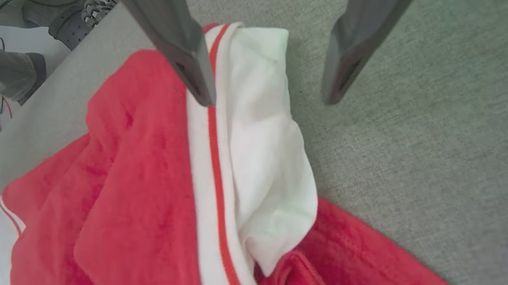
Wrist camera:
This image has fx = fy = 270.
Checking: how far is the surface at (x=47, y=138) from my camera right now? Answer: 11.1 in.
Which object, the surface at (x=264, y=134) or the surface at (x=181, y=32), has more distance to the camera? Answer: The surface at (x=264, y=134).
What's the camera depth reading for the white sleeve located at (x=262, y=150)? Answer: 4.8 in.
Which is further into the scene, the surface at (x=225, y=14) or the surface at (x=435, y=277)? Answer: The surface at (x=225, y=14).
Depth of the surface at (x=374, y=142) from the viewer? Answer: 5.2 in.
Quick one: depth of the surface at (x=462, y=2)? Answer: 4.5 in.
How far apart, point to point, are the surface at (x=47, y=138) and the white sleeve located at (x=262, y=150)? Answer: 10.6 in.
